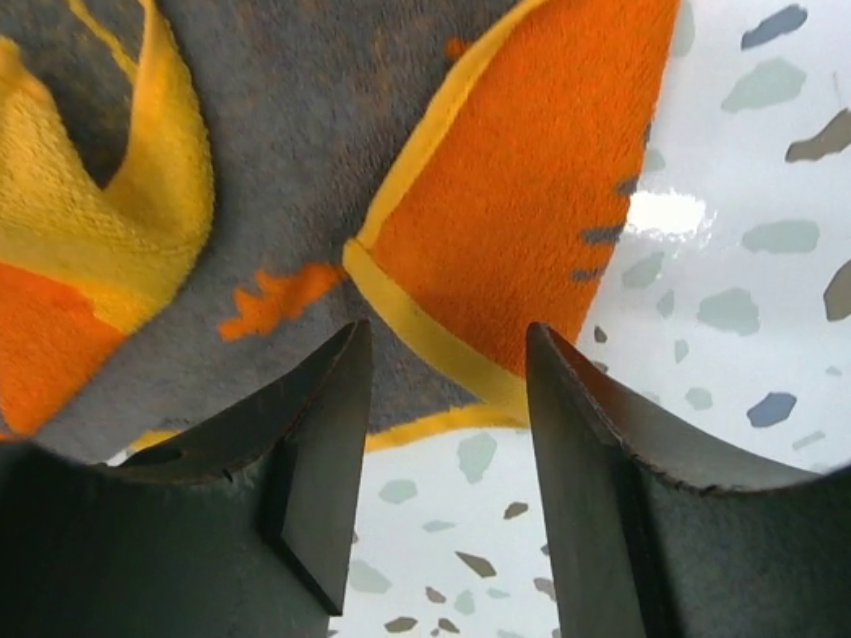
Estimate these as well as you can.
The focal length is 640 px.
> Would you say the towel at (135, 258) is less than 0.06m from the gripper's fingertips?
No
